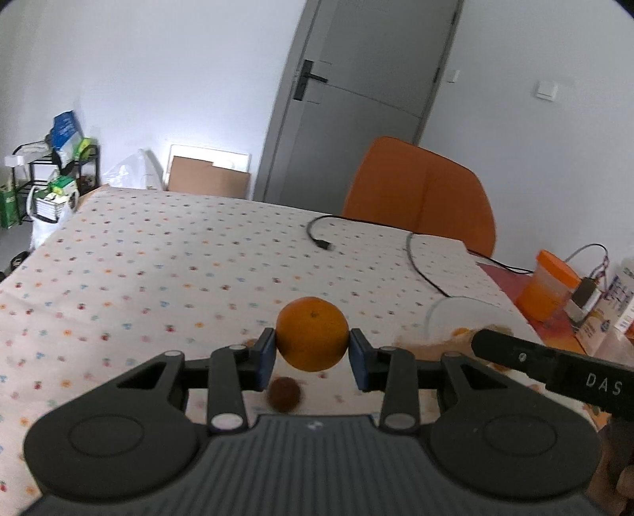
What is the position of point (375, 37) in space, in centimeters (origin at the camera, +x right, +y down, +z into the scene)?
(32.6, -125.6, 125.4)

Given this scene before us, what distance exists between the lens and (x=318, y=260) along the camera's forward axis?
375 millimetres

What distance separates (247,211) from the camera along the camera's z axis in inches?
17.31

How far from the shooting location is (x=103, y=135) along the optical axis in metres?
1.271

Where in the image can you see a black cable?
(322, 243)

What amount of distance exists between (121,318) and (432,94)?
186.7 centimetres

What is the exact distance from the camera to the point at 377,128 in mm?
1564

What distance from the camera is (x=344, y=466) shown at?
0.150 ft

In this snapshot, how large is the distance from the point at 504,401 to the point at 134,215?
1.389 feet

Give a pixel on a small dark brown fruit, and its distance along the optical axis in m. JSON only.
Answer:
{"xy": [283, 394], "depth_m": 0.185}

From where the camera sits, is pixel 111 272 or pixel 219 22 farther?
pixel 219 22

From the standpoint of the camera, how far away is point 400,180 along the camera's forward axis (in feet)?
2.302

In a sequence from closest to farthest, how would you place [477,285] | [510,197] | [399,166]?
[477,285], [399,166], [510,197]

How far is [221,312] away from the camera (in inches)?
10.00

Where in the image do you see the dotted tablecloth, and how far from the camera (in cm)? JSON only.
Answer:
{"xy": [159, 270], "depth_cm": 27.2}

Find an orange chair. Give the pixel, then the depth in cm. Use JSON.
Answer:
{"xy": [420, 190], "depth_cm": 74.2}

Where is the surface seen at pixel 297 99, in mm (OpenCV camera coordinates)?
(-98, -886, 1407)

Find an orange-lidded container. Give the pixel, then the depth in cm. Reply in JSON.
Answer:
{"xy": [549, 285], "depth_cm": 40.0}

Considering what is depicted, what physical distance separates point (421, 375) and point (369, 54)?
1729mm

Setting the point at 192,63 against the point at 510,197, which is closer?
the point at 510,197

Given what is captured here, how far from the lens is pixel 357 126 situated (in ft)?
5.054

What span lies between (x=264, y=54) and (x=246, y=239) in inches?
55.34
